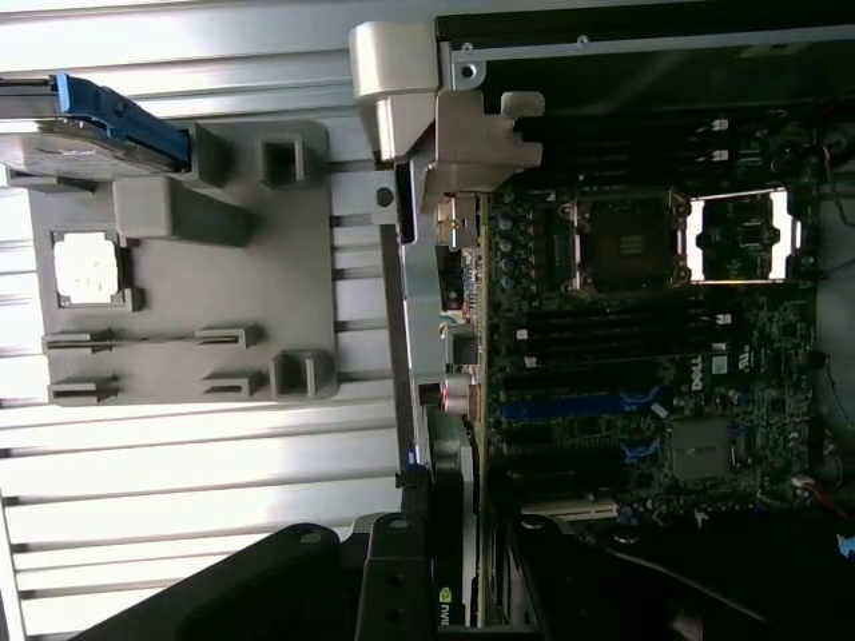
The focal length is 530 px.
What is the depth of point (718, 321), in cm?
37.7
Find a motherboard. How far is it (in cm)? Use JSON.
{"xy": [648, 379], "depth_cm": 39.6}
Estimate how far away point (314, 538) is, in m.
0.10
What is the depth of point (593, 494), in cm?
40.2
